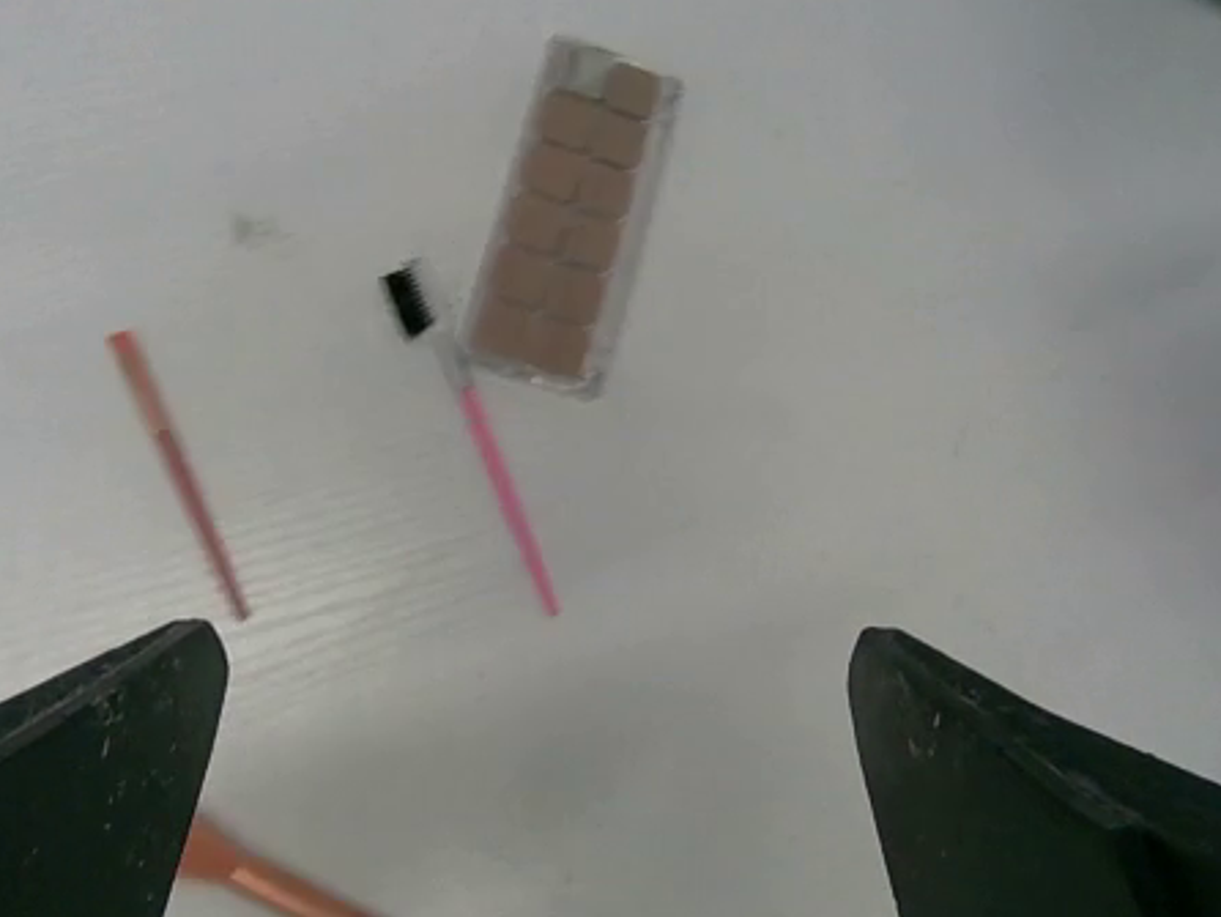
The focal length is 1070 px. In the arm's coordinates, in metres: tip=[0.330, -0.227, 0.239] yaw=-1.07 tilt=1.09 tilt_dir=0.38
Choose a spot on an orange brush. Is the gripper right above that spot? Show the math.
Orange brush: pixel (217, 860)
Where the gripper would land: (409, 698)
Error right in the picture ≈ -0.059 m
Error up in the picture ≈ -0.051 m
Picture right, in the arm's axes = (cos(yaw), sin(yaw)) = (cos(-1.07), sin(-1.07)) = (0.480, -0.877)
Picture up, in the arm's axes = (-sin(yaw), cos(yaw)) = (0.877, 0.480)
Move = error right × picture right + error up × picture up = -0.059 × (0.480, -0.877) + (-0.051) × (0.877, 0.480) = (-0.073, 0.027) m
New position = tip + move = (0.330, -0.227) + (-0.073, 0.027) = (0.257, -0.200) m
Length of the move = √((-0.073)² + 0.027²) = 0.078 m
Lined up (within 0.02 m)? 0.078 ≥ 0.02, so no
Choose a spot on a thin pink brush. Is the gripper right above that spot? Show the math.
Thin pink brush: pixel (406, 299)
Where the gripper would land: (409, 698)
Error right in the picture ≈ -0.007 m
Error up in the picture ≈ 0.138 m
Picture right, in the arm's axes = (cos(yaw), sin(yaw)) = (cos(-1.07), sin(-1.07)) = (0.480, -0.877)
Picture up, in the arm's axes = (-sin(yaw), cos(yaw)) = (0.877, 0.480)
Move = error right × picture right + error up × picture up = -0.007 × (0.480, -0.877) + 0.138 × (0.877, 0.480) = (0.118, 0.072) m
New position = tip + move = (0.330, -0.227) + (0.118, 0.072) = (0.448, -0.155) m
Length of the move = √(0.118² + 0.072²) = 0.138 m
Lined up (within 0.02 m)? 0.138 ≥ 0.02, so no
